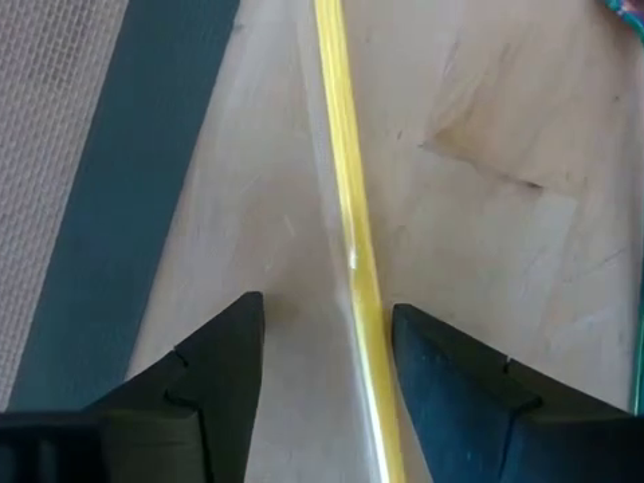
What's the distance to the spot at pixel x=619, y=336 from the camera position, in centimetres?
11.7

Find the distance between the spot at pixel x=205, y=44 and the camera. Measure in centimetres.
10.1

Based on this photo, what's the distance between the stick at x=349, y=213 and the spot at pixel x=372, y=173, in centimetres?
1.1

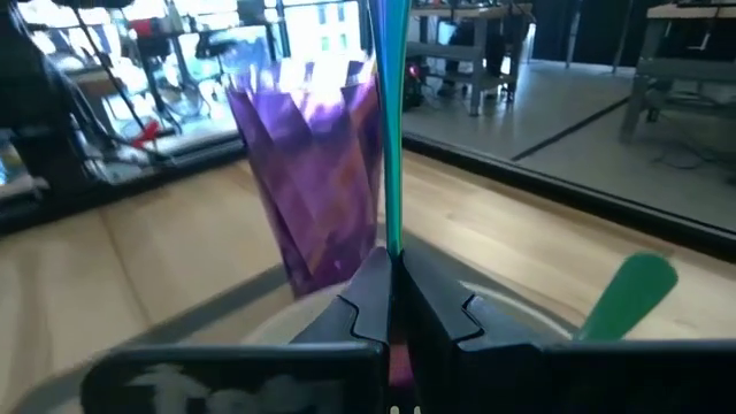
What's the distance to the spot at pixel x=21, y=236 from the camera position, in centimetres?
37.3

Find the distance between the spot at pixel x=653, y=105 and the camera. Measure in centimetres.
246.5

Based on this photo, what's the distance between the spot at pixel x=677, y=131 and the spot at pixel x=728, y=207, in centimetres?
109.3

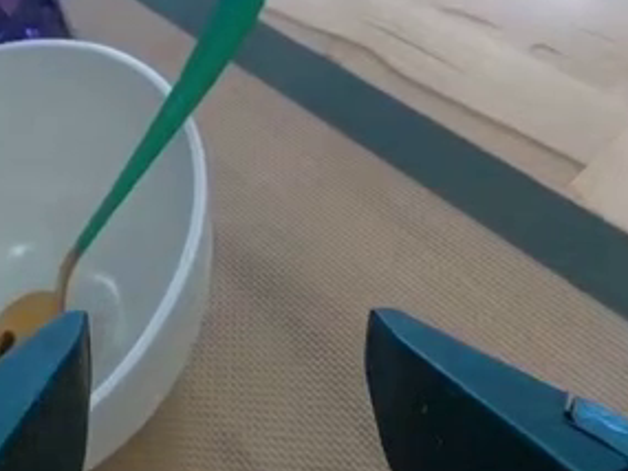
What's the distance to the spot at pixel x=9, y=366 from the camera position, in centimetres?
7.8

Find the distance between the spoon at x=115, y=196 and the camera. Measure in centimetres.
19.7

Based on this photo, what's the distance between the spot at pixel x=622, y=137 and the spoon at x=115, y=196, in centimetres?
17.0

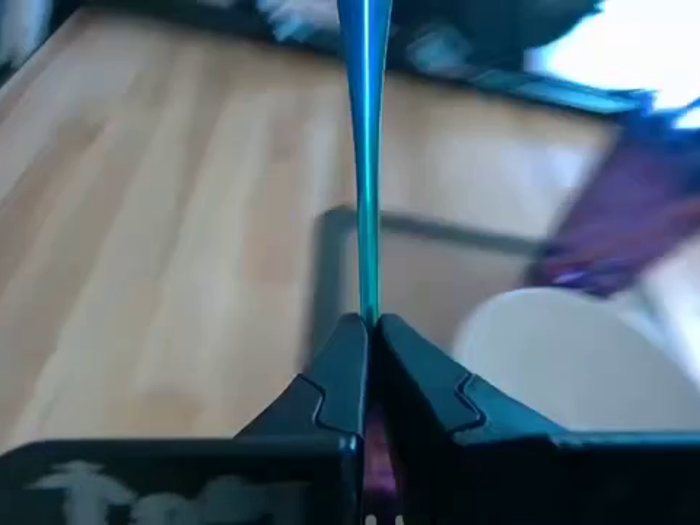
What's the distance to the spot at pixel x=382, y=149 from the camera position, in centimetres?
46.6

Find the distance between the spot at pixel x=110, y=220 and the camera. Measure in centimetres.
33.3

Based on this photo, what's the distance between the spot at pixel x=229, y=76 and the spot at pixel x=110, y=220, in centimetres?
23.2

